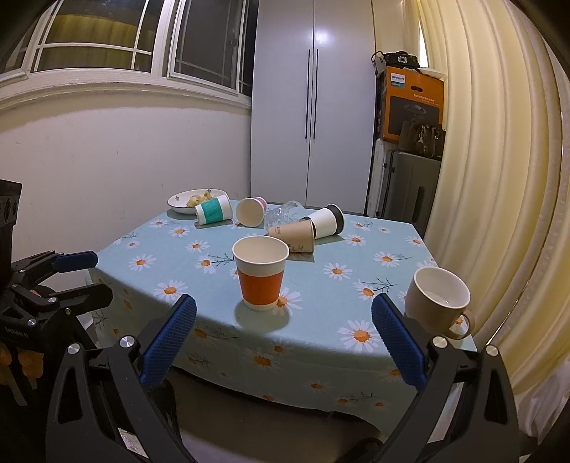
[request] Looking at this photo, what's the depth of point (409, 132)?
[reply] That's 104.3 cm.
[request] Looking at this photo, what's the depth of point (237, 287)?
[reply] That's 35.0 cm.
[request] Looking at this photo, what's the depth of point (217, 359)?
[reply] That's 33.0 cm.
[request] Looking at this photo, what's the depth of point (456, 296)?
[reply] That's 24.7 cm.
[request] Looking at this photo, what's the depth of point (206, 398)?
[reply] That's 48.9 cm.
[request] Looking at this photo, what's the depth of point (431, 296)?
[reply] That's 28.5 cm.
